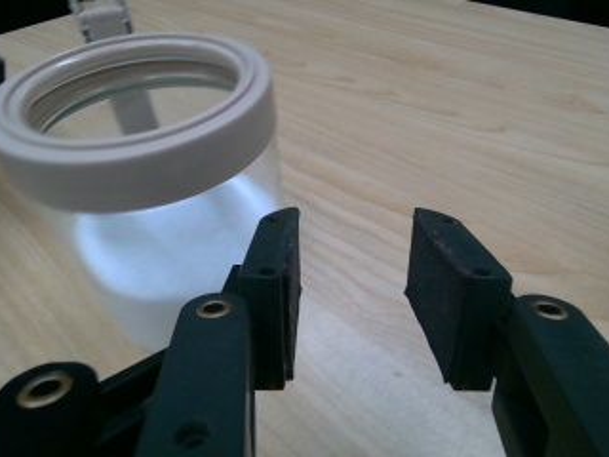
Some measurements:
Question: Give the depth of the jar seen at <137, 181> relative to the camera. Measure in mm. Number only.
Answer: 98

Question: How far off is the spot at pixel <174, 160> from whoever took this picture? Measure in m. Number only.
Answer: 0.099

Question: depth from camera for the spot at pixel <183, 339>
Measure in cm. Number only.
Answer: 6.3

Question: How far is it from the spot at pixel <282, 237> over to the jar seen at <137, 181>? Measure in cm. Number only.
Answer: 3.8

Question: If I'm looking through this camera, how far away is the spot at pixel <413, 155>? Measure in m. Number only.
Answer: 0.244

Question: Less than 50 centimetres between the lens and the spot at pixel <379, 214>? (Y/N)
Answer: Y

